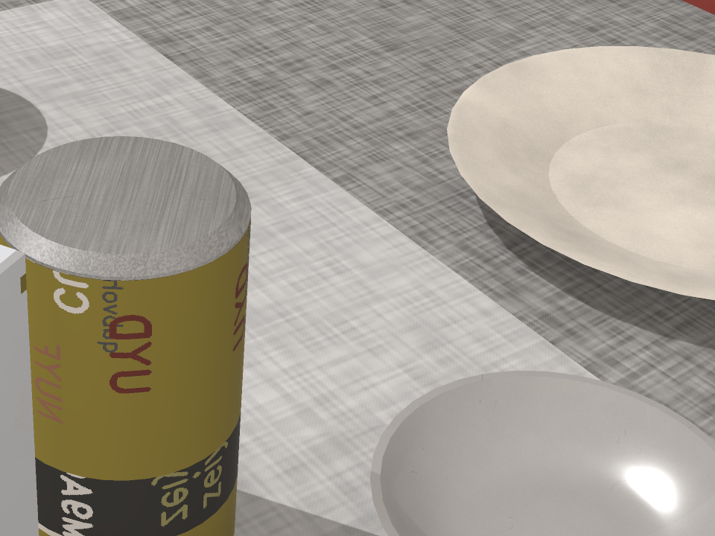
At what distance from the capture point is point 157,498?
0.40m

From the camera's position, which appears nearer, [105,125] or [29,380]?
[29,380]

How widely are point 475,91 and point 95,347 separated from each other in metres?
0.34

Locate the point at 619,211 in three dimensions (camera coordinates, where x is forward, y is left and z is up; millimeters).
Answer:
(622, -111, 24)

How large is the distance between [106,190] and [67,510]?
0.293 feet

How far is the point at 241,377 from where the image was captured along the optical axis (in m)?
0.41

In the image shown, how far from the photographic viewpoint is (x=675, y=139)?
2.233 ft

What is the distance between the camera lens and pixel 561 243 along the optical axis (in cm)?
57.2

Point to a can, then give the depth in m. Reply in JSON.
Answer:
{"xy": [132, 334], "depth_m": 0.363}

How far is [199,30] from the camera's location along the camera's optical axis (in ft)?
2.44

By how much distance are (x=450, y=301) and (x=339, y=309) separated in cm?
4.4

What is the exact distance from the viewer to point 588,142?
2.201ft

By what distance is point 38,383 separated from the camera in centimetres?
37.8

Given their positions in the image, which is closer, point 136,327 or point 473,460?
point 136,327

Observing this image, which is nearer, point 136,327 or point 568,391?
point 136,327

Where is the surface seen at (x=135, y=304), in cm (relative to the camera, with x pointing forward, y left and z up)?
(35.8, 5.4, -0.9)

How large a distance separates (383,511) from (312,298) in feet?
0.47

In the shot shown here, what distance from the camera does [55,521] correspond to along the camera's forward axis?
0.40m
